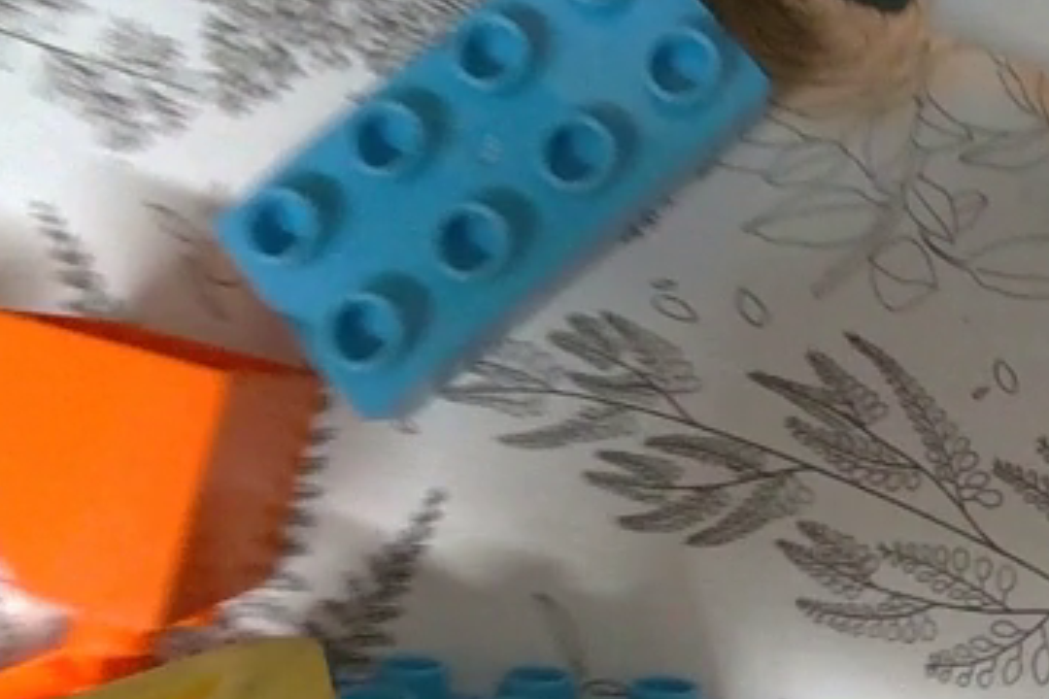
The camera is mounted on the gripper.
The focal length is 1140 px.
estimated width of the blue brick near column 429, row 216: 3.2 centimetres
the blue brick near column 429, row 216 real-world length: 6.1 centimetres
